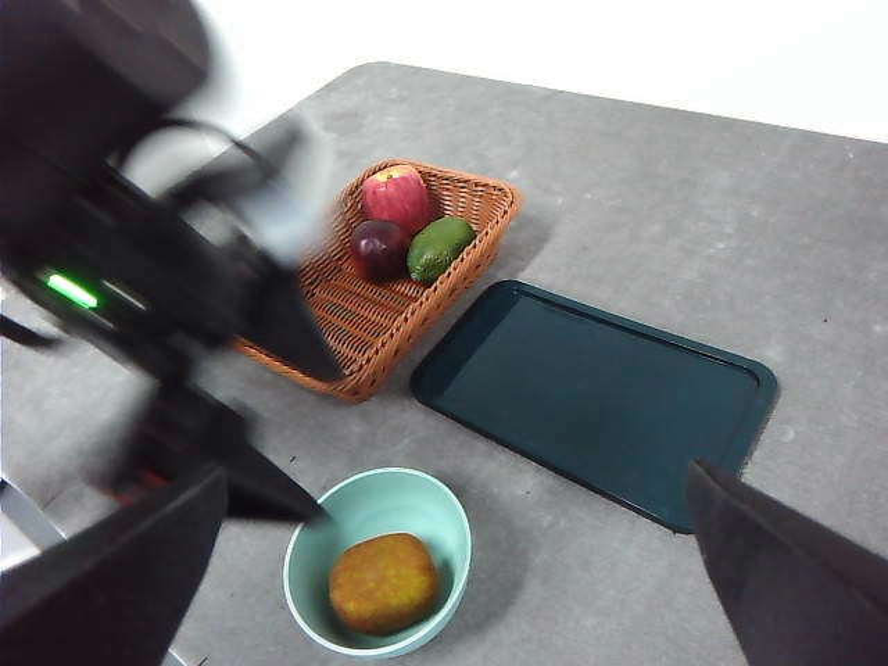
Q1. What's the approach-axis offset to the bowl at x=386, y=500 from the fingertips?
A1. Approx. 0.270 meters

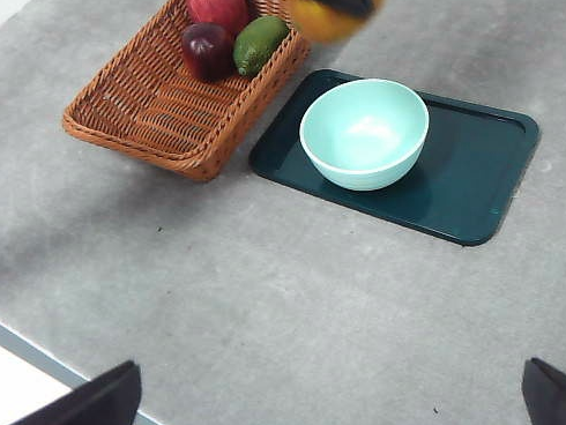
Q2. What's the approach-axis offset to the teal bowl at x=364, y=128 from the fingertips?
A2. Approx. 0.435 meters

